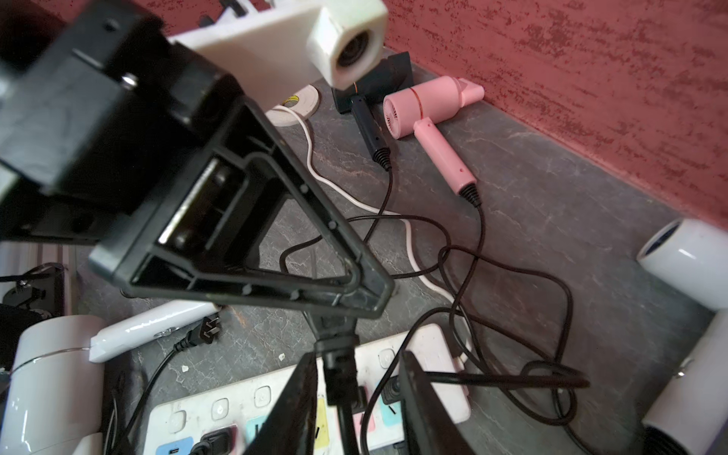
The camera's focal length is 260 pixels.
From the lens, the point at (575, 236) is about 12.8 in away.
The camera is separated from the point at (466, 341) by 10.9 in.
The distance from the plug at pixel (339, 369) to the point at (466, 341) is 9.4 in.
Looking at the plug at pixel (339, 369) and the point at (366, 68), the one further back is the point at (366, 68).
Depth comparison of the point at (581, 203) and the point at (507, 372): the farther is the point at (581, 203).
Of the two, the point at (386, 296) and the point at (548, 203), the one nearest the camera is the point at (386, 296).
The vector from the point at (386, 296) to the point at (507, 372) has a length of 9.9 in.
